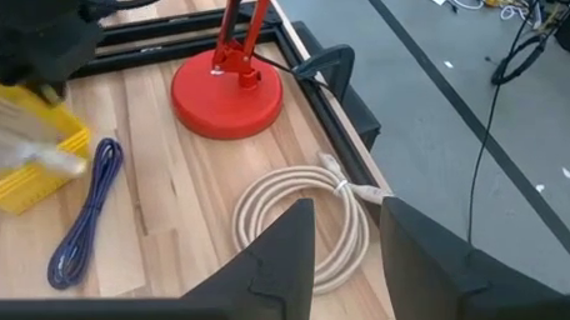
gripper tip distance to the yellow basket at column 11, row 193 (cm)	42
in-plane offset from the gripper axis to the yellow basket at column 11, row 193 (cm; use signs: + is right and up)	-31, -13
